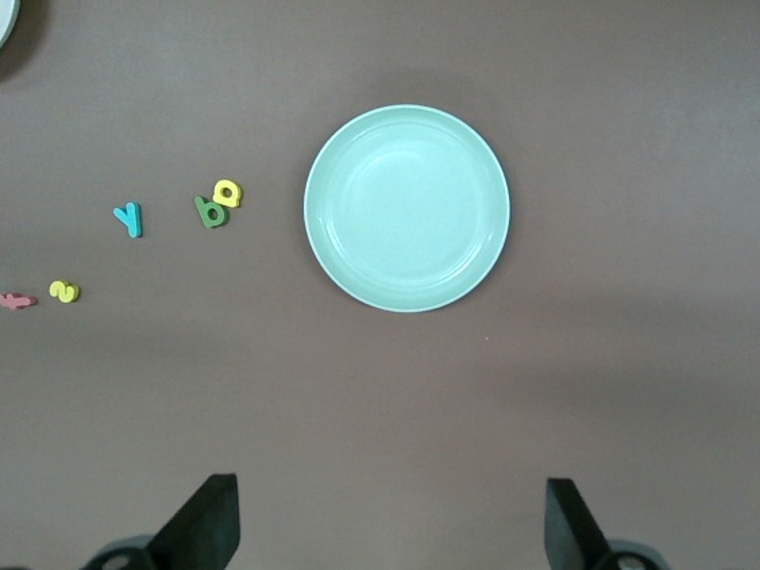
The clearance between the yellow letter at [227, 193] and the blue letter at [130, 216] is 8 cm.
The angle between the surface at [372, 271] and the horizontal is 8°.
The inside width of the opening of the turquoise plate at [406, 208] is 19 cm.
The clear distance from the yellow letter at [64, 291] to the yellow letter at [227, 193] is 18 cm.
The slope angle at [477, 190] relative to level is 15°.
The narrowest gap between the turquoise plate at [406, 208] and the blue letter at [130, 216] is 17 cm.
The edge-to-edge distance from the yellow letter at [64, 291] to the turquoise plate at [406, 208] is 26 cm.
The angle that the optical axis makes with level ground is 77°.
